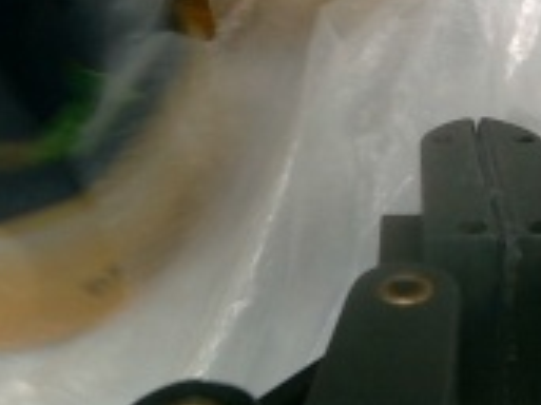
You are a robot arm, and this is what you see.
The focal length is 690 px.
Looking at this photo, what's the depth of the spot at (87, 270)?
1: 18.2 centimeters 2: 9.2 centimeters 3: 4.6 centimeters 4: 2.3 centimeters
=> 2
From the camera, how far is the spot at (343, 68)?
1: 11.1 centimeters 2: 22.0 centimeters
=> 1
5 centimeters — is the spot at (188, 162) closer than that to the camera?
1: Yes 2: No
=> 2
how far away is the spot at (295, 77) from the spot at (343, 68)
(Unit: centimetres)
=> 0.9 centimeters
Depth estimate for the spot at (419, 311), please.
1: 6.7 centimeters 2: 4.2 centimeters 3: 2.6 centimeters
=> 1
How far is the spot at (289, 128) located from the spot at (87, 270)?
1: 3.4 centimeters 2: 5.5 centimeters
=> 1
What's the depth of the spot at (289, 128) in this frame?
1: 10.5 centimeters 2: 6.2 centimeters 3: 18.0 centimeters 4: 3.6 centimeters
=> 1
